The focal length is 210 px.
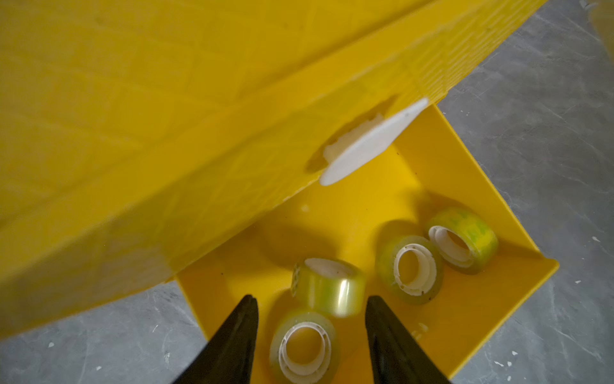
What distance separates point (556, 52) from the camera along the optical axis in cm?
37.0

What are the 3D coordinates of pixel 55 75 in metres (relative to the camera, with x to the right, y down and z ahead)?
(-0.045, -0.018, 0.038)

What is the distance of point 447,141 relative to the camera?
0.15m

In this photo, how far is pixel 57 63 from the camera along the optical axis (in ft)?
0.12

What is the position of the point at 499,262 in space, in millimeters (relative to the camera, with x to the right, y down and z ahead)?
(136, 51, 152)

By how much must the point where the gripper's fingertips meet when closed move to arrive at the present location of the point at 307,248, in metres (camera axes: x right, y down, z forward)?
(-0.001, -0.003, 0.080)

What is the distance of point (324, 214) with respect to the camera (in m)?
0.18

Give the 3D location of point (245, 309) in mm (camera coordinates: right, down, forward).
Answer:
(-25, 46, 85)

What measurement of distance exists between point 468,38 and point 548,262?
0.463 feet

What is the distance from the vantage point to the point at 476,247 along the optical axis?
146mm

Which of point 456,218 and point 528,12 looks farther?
point 456,218

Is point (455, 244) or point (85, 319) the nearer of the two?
point (455, 244)

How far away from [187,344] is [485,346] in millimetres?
328

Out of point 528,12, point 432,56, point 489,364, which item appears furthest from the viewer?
point 489,364

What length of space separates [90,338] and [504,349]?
17.46 inches

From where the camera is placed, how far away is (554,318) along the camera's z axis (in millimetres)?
261

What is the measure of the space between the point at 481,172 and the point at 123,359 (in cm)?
34.6

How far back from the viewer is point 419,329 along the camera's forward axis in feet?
0.47

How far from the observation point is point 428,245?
170 mm

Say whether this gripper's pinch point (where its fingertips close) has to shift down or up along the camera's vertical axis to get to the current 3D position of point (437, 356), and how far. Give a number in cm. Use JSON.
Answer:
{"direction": "down", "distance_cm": 3.6}

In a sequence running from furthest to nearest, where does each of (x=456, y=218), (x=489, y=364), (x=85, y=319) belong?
(x=489, y=364) → (x=85, y=319) → (x=456, y=218)

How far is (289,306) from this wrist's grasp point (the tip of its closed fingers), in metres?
0.08

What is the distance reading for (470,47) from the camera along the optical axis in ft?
0.26

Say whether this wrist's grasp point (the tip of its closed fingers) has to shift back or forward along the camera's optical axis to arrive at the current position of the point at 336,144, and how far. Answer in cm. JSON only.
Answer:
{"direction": "back", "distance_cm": 2.5}

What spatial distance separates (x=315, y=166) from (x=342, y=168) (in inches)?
0.44

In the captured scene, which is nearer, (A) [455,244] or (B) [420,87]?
(B) [420,87]

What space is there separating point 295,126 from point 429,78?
0.207 feet
